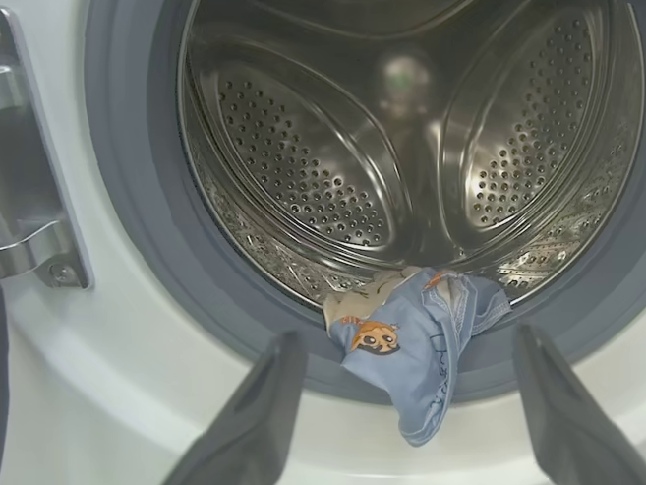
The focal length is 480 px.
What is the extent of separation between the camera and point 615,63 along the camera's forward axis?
0.52 metres

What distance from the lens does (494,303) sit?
35.4 cm

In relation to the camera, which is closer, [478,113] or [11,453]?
[11,453]

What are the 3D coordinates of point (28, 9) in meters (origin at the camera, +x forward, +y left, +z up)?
(0.243, 0.126, 0.101)

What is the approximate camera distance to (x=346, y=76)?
588 mm

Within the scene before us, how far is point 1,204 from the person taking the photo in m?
0.27

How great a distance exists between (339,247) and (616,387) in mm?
431

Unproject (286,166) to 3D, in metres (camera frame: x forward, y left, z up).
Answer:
(0.649, 0.044, 0.094)

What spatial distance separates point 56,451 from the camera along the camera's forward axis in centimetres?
33.3

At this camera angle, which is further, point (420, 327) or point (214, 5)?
point (214, 5)

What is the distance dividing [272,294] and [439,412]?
0.15 m

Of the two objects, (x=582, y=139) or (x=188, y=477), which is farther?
(x=582, y=139)

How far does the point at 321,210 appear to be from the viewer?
66.4 cm

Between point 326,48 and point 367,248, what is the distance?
252mm

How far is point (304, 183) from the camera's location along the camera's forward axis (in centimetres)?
65.4

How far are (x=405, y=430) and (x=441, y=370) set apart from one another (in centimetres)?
4.6

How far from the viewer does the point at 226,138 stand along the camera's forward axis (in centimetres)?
63.4

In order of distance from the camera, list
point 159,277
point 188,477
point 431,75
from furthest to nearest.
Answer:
point 431,75, point 159,277, point 188,477

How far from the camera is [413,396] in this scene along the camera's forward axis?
0.27m

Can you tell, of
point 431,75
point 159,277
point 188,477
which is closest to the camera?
point 188,477

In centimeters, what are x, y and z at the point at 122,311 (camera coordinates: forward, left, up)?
(30.6, 11.5, -4.1)

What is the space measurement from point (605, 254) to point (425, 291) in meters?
0.12

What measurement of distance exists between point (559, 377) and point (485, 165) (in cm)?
56.8
